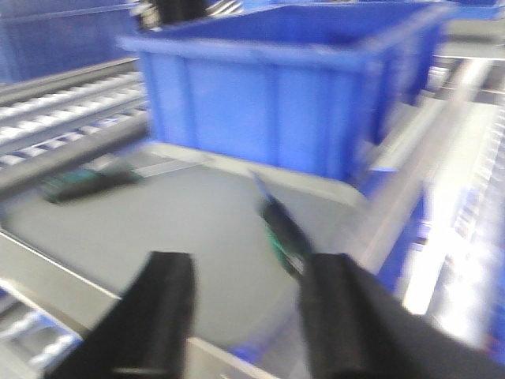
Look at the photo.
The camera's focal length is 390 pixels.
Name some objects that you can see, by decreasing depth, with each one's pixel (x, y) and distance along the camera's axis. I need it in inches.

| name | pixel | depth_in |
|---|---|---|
| blue plastic bin | [31, 46] | 40.0 |
| green screwdriver | [80, 182] | 18.5 |
| blue plastic bin | [305, 88] | 16.5 |
| green screwdriver | [291, 246] | 12.9 |

